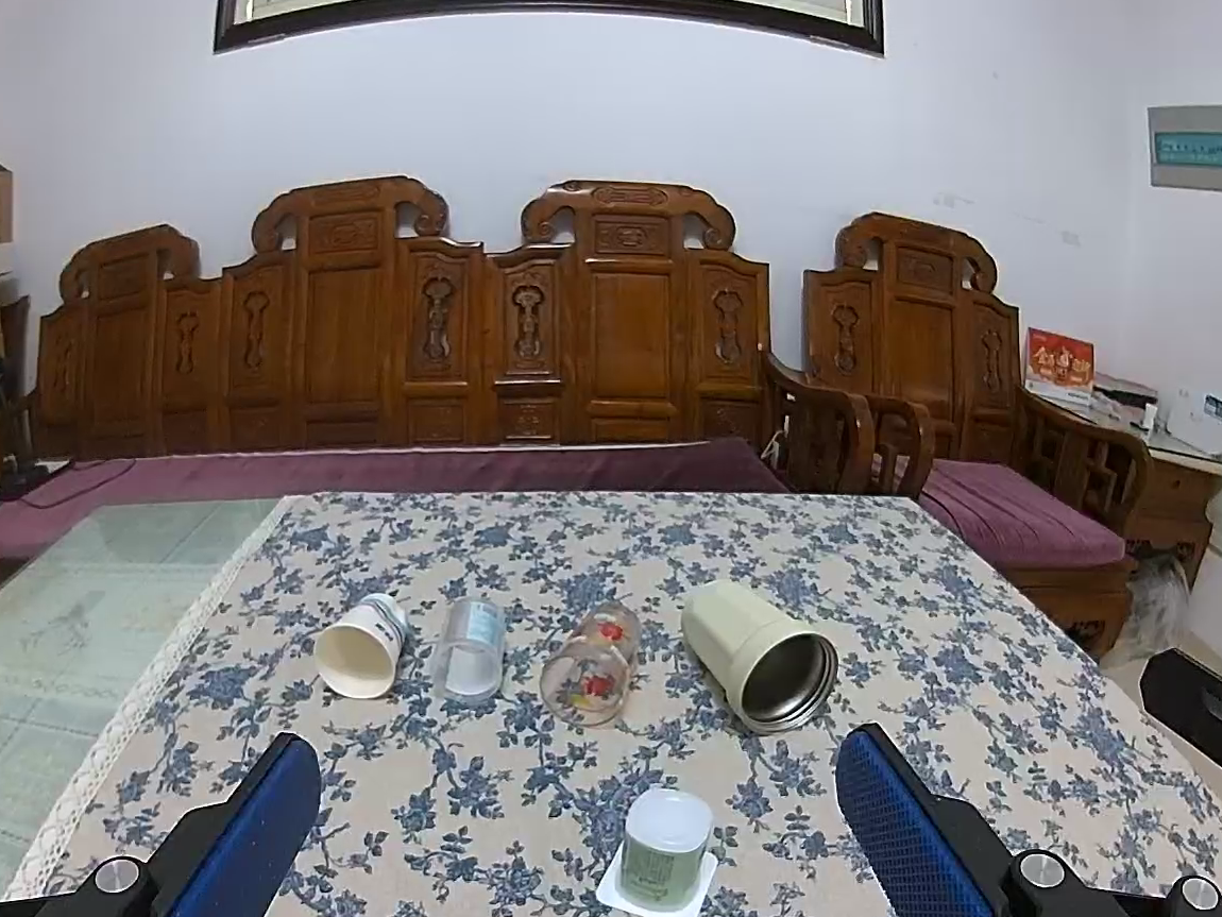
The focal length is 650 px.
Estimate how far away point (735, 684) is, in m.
0.468
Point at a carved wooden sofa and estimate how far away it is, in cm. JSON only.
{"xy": [412, 394], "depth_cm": 152.6}
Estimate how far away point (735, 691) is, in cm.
46.8
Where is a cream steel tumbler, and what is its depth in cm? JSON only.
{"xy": [758, 655], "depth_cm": 46.0}
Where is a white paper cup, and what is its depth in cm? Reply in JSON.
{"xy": [359, 646], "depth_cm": 50.8}
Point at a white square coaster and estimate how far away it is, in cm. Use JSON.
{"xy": [690, 913], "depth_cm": 34.5}
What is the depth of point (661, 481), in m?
1.324
